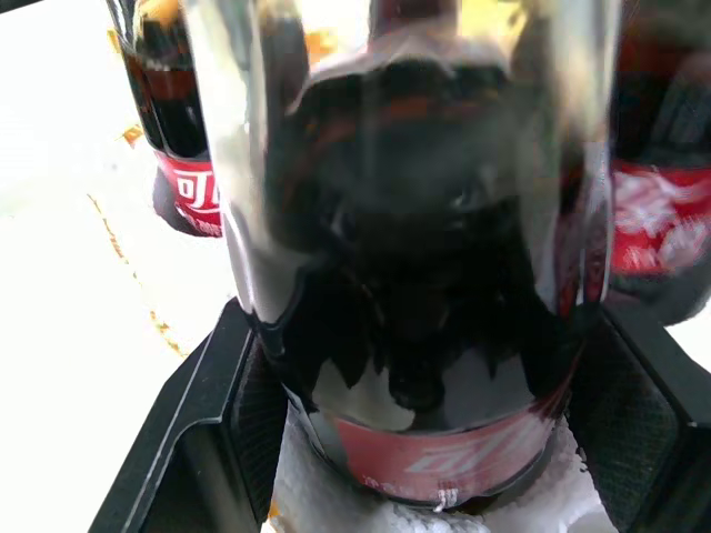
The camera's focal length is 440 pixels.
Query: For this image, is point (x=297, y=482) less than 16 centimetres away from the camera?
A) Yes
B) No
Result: A) Yes
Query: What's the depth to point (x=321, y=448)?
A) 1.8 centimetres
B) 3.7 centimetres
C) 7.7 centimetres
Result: C) 7.7 centimetres
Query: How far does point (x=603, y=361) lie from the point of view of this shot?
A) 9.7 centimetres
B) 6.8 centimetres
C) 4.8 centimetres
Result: B) 6.8 centimetres
